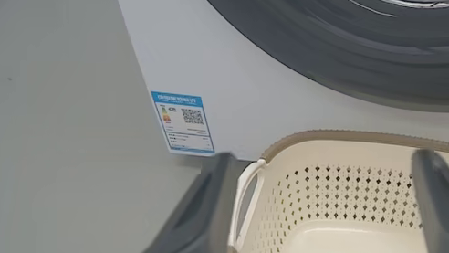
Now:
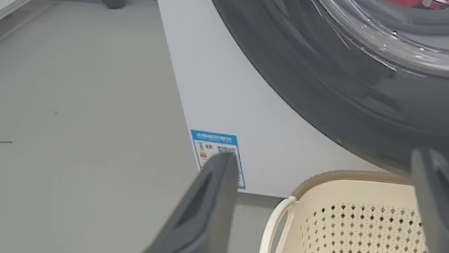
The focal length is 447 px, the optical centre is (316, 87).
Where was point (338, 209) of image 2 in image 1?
[312, 171]
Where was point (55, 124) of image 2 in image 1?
[10, 91]
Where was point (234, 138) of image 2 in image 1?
[198, 99]
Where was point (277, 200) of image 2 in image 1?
[245, 164]
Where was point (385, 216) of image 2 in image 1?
[362, 177]
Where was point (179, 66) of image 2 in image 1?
[134, 23]
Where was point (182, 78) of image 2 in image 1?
[139, 36]
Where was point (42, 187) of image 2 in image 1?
out of view
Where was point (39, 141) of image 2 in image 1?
out of view
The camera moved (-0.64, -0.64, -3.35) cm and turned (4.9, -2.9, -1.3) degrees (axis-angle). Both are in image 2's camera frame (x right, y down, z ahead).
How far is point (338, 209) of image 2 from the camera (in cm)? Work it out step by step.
In image 1: (312, 171)
Lens distortion: small
Corrected for the turn = (312, 171) rotated by (-4.9, 2.9, 1.3) degrees = (332, 212)
Disparity in x = 332 − 338 = -6 px, too small to triangulate
Depth ≈ 49.0 cm
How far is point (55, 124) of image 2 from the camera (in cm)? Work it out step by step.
In image 1: (10, 91)
Lens distortion: too large to triangulate
Depth ≈ 75.7 cm
